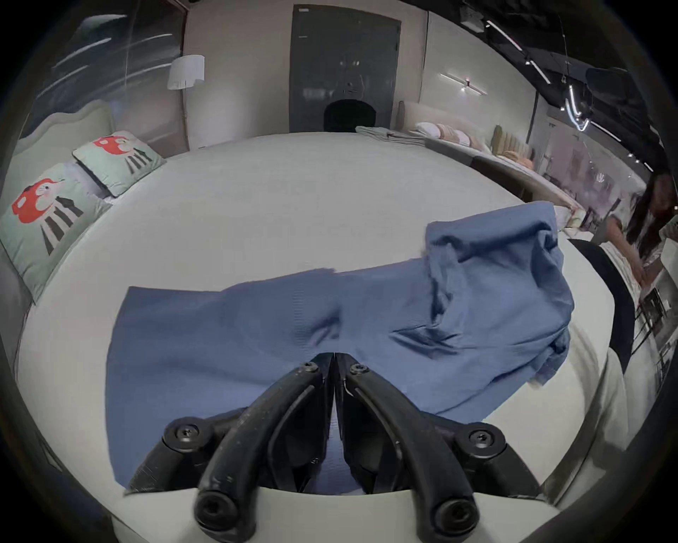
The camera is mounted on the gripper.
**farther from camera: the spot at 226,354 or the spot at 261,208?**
spot at 261,208

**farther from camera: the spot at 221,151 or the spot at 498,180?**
spot at 498,180

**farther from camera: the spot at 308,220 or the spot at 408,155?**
spot at 408,155

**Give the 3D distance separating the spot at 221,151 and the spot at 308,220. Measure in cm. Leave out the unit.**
74.4

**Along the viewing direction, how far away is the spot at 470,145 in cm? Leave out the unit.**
219.8

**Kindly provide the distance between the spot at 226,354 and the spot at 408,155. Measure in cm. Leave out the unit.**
78.7

